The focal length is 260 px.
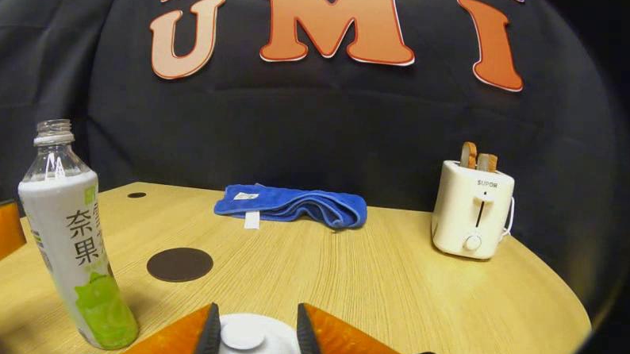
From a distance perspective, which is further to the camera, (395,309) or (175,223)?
(175,223)

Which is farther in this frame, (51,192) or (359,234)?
(359,234)

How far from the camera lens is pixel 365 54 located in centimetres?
50.8

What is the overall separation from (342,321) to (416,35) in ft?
2.02

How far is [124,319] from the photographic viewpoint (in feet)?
0.44

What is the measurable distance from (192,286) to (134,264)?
0.372 ft

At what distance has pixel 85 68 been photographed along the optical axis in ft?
1.97

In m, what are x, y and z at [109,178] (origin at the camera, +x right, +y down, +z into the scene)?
(-0.783, -0.012, 0.743)

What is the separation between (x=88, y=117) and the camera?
678mm

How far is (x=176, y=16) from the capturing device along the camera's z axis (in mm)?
562

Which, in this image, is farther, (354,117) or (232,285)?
(354,117)

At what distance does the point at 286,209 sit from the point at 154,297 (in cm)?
34.2

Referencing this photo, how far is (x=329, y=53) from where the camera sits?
0.53 metres

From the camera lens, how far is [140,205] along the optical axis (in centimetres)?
52.6

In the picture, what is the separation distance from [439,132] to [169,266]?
1.952ft

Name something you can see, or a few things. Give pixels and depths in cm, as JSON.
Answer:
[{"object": "white toaster", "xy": [473, 209], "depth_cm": 34.1}, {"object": "light wooden desk", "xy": [380, 278], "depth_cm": 30.9}, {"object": "folded blue towel", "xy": [291, 205], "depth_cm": 52.5}]

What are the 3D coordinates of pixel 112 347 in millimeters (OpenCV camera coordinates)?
(-163, 167, 115)

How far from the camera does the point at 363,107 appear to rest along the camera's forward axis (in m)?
0.55
